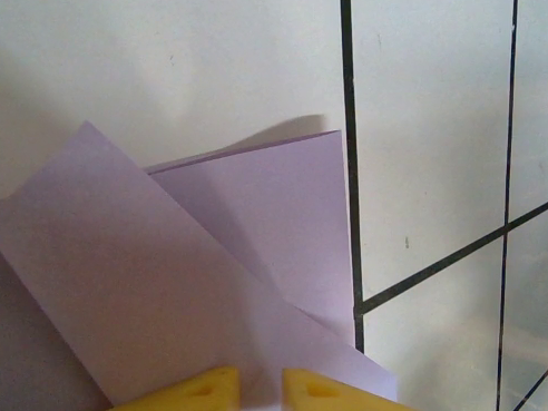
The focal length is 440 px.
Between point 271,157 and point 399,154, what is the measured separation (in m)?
0.05

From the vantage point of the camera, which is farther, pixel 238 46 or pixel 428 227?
pixel 428 227

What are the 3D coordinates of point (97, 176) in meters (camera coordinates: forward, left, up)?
(0.070, 0.028, 0.005)

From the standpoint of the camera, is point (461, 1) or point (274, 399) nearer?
point (274, 399)

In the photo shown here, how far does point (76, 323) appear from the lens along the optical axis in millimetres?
69

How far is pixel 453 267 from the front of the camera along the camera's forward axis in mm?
159

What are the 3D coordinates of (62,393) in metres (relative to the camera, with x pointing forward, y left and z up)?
(0.068, 0.035, -0.031)

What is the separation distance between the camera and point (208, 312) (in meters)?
0.09

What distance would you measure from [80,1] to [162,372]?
64 mm

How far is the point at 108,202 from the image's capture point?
2.80 inches

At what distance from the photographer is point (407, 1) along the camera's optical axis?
4.88 inches

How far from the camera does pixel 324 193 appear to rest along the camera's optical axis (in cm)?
10.8

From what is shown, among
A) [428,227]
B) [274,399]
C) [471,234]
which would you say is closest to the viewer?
[274,399]

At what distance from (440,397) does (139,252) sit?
0.451 feet

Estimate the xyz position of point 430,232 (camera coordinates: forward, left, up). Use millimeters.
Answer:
(145, -51, -9)

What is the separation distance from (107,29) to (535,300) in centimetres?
23.4

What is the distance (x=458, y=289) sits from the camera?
0.16 metres

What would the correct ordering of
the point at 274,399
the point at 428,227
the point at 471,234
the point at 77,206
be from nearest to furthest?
1. the point at 77,206
2. the point at 274,399
3. the point at 428,227
4. the point at 471,234

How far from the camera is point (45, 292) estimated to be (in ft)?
0.21

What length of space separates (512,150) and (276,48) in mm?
133

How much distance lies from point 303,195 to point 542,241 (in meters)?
0.17

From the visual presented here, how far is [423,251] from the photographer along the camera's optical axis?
14.4 centimetres
